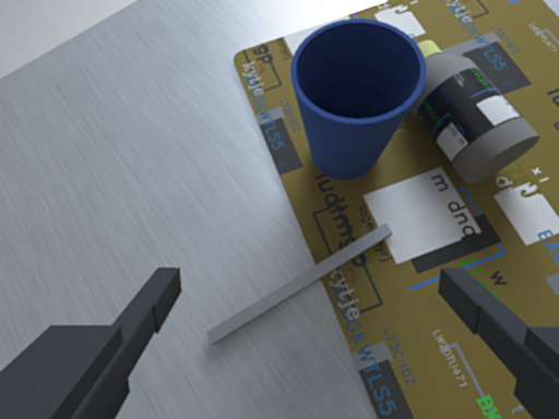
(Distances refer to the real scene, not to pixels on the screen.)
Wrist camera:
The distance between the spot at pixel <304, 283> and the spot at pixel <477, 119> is 150 mm.
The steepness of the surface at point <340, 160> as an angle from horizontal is 83°.
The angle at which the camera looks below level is 68°.
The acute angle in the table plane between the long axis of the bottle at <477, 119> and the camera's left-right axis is 65°.
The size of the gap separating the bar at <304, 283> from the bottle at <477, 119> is 59 mm.
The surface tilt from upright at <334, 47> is 7°.
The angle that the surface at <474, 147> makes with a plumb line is 38°.
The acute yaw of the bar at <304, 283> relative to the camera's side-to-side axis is 30°.
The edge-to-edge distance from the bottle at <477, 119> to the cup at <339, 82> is 24 mm.
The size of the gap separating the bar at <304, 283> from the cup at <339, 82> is 40 mm.
